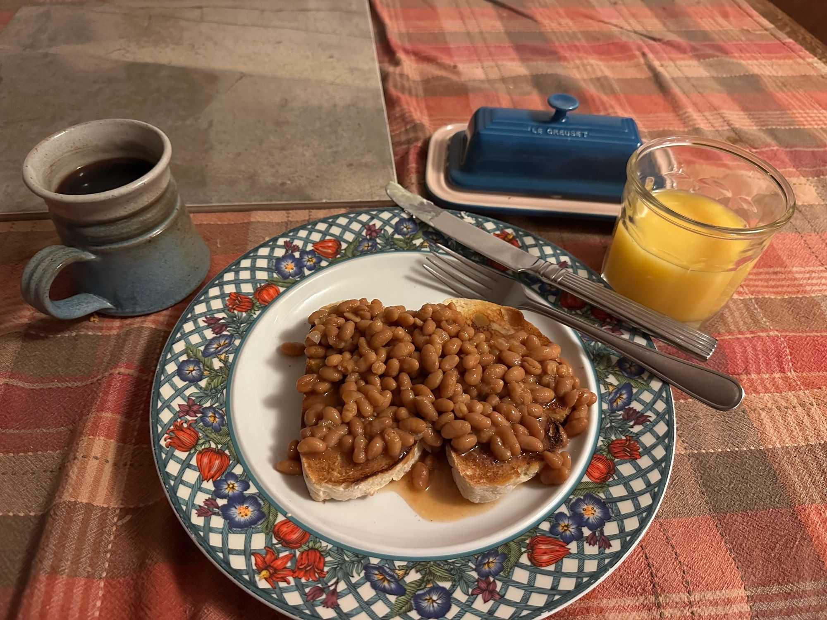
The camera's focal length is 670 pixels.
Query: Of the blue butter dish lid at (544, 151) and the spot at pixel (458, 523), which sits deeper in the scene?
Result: Between the blue butter dish lid at (544, 151) and the spot at pixel (458, 523), the object deeper in the scene is the blue butter dish lid at (544, 151).
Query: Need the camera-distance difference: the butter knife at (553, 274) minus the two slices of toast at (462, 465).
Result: The butter knife at (553, 274) is more remote from the camera than the two slices of toast at (462, 465) by 7.0 cm.
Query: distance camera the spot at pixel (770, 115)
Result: The z-distance from the camera to the spot at pixel (770, 115) is 58.2 cm.
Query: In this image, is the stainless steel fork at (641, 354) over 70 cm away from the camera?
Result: No.
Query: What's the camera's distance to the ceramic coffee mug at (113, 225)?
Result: The ceramic coffee mug at (113, 225) lies at roughly 34.7 cm from the camera.
